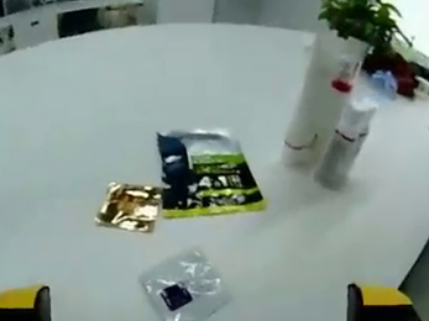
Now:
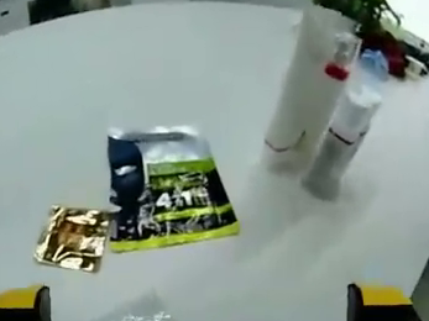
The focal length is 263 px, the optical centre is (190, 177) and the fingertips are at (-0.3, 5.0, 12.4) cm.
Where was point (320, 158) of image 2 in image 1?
[329, 154]
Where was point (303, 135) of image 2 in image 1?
[316, 137]
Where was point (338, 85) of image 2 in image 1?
[343, 97]
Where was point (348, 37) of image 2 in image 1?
[352, 58]
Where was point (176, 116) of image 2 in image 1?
[209, 120]
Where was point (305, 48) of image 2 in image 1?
[316, 66]
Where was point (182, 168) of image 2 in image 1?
[219, 160]
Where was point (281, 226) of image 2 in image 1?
[299, 207]
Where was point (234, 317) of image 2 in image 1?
[262, 271]
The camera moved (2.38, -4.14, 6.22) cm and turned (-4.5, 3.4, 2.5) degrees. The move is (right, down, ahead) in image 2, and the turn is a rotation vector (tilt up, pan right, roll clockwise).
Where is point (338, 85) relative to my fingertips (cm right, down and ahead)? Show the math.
Same point in image 1: (343, 97)
Lens distortion: too large to triangulate
Depth by eye ≈ 22.9 cm
Right of the camera ≈ 15.3 cm
Down from the camera ≈ -9.5 cm
From the fingertips = (right, down, depth) - fingertips = (15.3, -9.5, 22.9) - (-0.3, 5.0, 12.4) = (15.6, -14.5, 10.5) cm
Between the fingers? no
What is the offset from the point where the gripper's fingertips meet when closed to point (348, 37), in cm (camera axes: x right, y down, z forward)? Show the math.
Same point in image 1: (352, 58)
Lens distortion: too large to triangulate
Depth by eye ≈ 20.3 cm
Right of the camera ≈ 16.0 cm
Down from the camera ≈ -14.2 cm
From the fingertips = (right, down, depth) - fingertips = (16.0, -14.2, 20.3) - (-0.3, 5.0, 12.4) = (16.3, -19.2, 7.9) cm
Between the fingers? no
